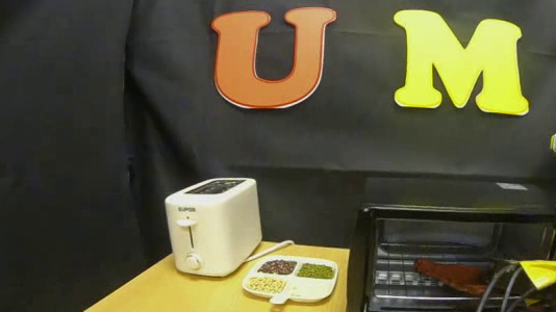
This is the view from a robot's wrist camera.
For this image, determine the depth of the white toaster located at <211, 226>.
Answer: 52 centimeters
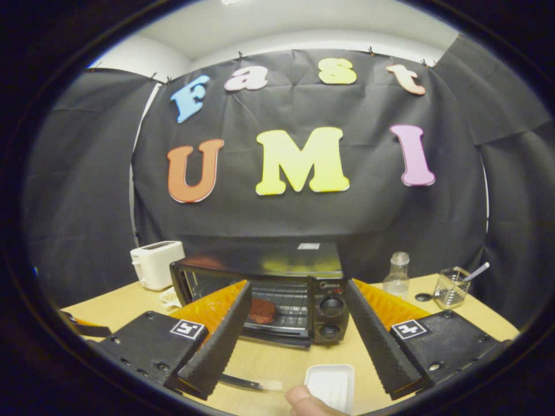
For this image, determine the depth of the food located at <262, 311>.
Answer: 37 centimeters
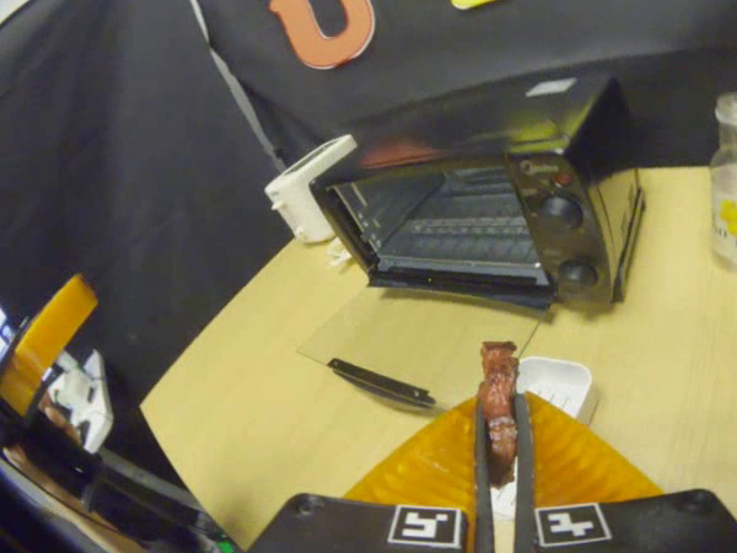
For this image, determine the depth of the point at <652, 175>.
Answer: 47 centimeters
